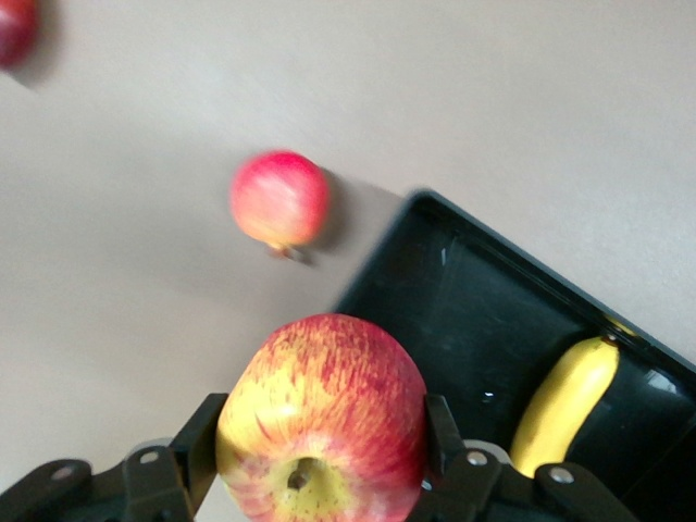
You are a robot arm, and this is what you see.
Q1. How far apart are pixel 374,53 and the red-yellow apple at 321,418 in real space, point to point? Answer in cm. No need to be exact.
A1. 33

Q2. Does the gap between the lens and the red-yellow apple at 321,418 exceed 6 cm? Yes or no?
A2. Yes

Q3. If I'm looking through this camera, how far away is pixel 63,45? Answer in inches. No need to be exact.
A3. 16

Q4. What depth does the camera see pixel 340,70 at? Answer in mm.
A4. 362

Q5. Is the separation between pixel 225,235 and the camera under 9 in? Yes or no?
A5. No

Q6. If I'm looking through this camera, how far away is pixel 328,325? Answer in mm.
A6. 147

